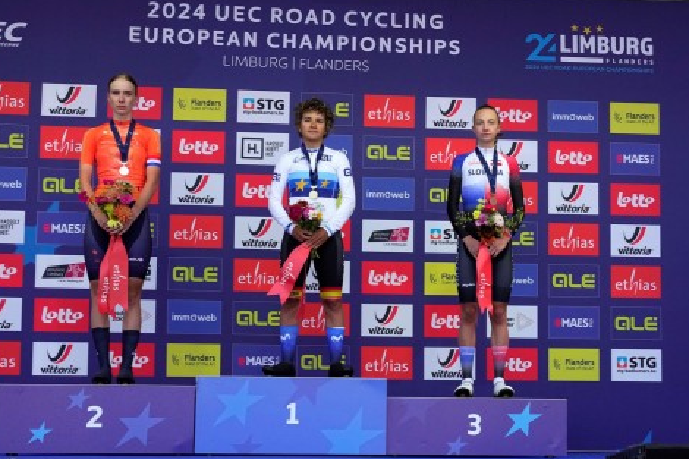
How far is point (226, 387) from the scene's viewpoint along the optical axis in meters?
5.27

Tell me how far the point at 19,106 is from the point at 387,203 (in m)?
2.44

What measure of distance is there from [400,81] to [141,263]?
252cm

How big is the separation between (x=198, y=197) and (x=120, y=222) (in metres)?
1.65

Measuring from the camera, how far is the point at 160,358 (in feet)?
24.6

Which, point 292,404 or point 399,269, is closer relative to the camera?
point 292,404

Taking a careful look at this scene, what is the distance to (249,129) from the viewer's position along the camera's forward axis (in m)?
7.73

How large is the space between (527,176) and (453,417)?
275cm

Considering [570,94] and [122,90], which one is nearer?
[122,90]

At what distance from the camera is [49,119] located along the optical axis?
25.1 ft

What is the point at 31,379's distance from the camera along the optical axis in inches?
293

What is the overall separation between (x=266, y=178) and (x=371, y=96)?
0.90 meters

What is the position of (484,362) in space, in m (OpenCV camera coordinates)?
(0.91, 0.87, 7.55)

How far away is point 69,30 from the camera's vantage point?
306 inches

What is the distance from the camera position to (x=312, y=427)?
524cm

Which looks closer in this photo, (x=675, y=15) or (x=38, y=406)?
(x=38, y=406)

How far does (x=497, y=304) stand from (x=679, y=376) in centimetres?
214

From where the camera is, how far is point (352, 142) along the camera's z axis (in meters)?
7.77

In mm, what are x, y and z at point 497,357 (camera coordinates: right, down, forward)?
(796, 663, 6019)

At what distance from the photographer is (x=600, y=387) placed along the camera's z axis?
24.7 ft

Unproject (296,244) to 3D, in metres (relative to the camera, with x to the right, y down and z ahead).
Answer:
(-0.24, 0.07, 5.93)
